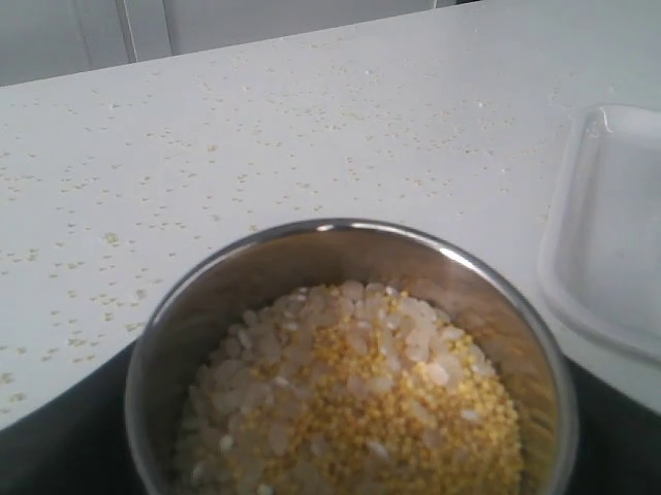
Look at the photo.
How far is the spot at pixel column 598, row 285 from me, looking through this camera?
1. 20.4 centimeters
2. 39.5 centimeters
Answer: 1. 20.4 centimeters
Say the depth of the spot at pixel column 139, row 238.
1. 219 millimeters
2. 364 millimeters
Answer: 1. 219 millimeters
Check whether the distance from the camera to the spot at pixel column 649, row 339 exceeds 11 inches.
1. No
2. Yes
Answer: 1. No
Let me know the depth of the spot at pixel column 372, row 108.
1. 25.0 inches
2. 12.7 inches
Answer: 2. 12.7 inches
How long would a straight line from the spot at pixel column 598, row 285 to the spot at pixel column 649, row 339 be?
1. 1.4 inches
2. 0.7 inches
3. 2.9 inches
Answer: 1. 1.4 inches
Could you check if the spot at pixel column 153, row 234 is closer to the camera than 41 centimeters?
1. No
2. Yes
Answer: 2. Yes
